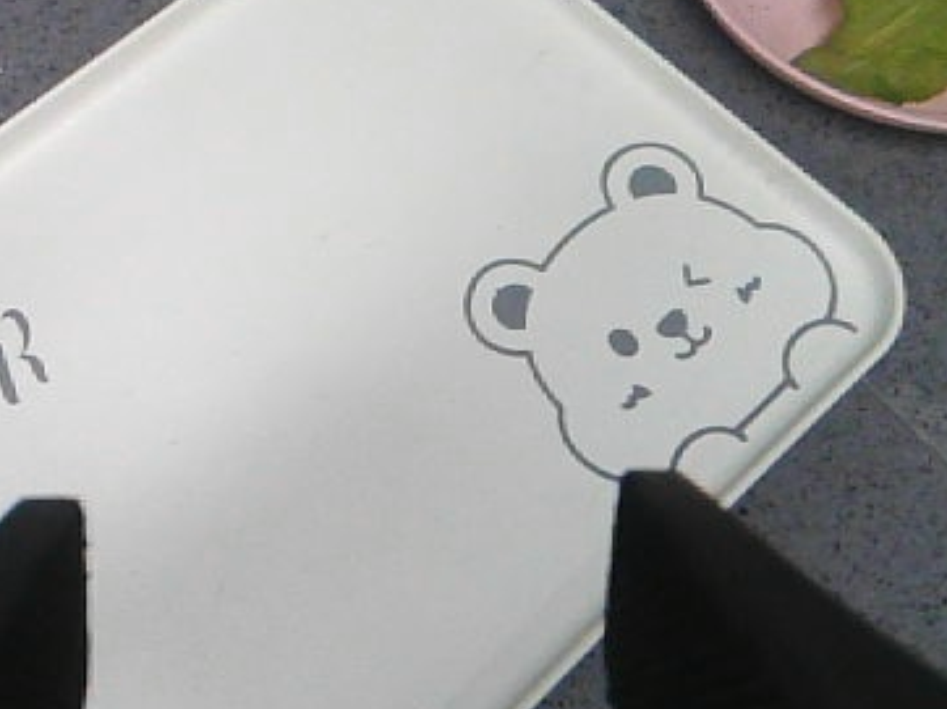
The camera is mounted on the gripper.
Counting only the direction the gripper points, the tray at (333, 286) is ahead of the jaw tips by 300mm.
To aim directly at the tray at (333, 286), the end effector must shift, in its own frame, down.
